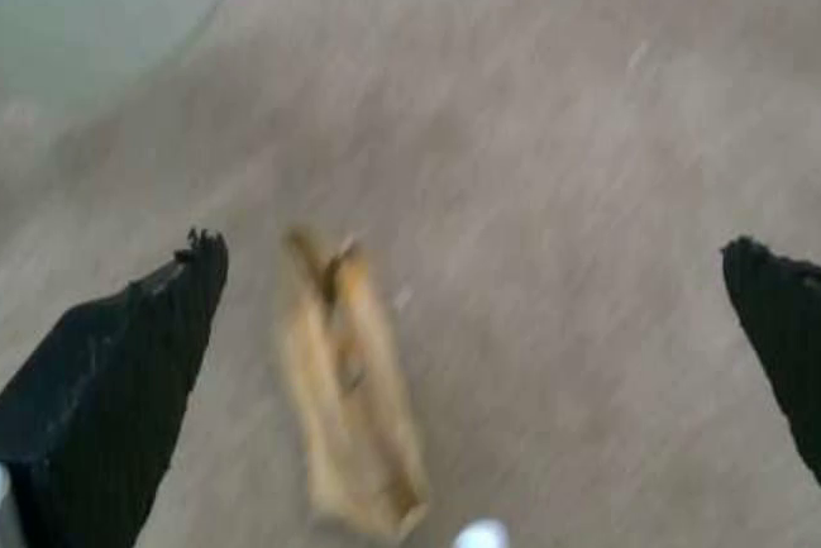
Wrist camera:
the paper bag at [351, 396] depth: 17.0 inches
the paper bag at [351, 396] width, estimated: 3.4 inches
